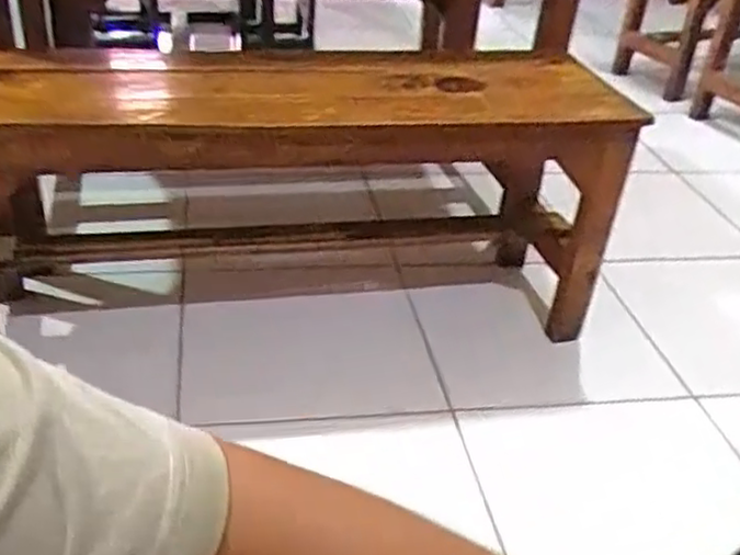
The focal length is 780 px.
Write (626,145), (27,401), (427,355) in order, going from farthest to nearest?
(427,355), (626,145), (27,401)

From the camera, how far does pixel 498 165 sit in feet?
4.443

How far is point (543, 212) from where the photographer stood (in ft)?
4.523

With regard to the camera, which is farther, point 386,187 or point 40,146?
point 386,187

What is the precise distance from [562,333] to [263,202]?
0.741 metres

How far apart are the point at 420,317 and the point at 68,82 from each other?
29.79 inches

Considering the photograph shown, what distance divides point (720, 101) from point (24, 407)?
2.385m

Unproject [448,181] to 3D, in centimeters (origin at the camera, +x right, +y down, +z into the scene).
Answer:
(18.1, -22.0, 179.3)

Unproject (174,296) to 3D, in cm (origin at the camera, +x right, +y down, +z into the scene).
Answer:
(-35.8, 3.5, 142.2)

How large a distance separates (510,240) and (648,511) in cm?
52.5

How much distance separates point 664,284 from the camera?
5.371ft

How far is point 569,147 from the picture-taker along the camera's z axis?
3.904 feet

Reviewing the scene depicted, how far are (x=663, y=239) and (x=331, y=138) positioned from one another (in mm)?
936

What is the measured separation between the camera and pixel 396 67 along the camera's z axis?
1195 mm

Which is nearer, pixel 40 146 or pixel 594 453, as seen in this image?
pixel 40 146

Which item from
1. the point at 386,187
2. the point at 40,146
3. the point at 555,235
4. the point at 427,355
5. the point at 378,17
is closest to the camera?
the point at 40,146

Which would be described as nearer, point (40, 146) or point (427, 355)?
point (40, 146)

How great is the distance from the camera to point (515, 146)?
121.4cm

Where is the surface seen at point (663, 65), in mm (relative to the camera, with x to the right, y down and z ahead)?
(949, -686, 2538)

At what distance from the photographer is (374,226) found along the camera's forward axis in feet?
4.286

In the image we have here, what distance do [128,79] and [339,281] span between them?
53.7cm

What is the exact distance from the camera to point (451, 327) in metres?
1.502

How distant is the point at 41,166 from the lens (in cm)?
103.4
